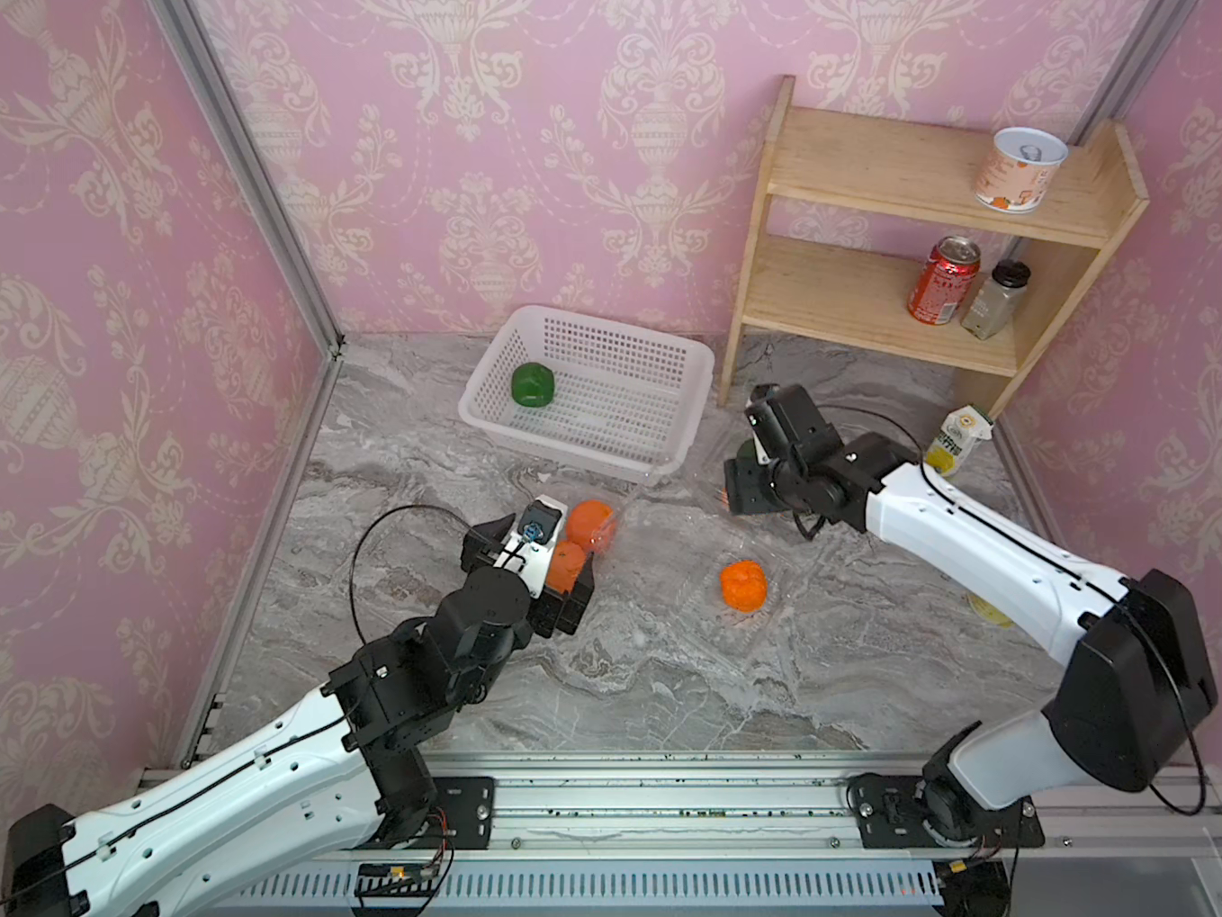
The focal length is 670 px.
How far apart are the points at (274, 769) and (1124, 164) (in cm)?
99.3
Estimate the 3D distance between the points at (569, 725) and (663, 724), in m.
0.115
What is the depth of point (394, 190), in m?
1.030
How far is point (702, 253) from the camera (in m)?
1.109
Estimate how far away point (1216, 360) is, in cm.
77.0
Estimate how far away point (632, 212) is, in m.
1.061
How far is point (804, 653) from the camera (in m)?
0.872
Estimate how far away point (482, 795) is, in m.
0.767
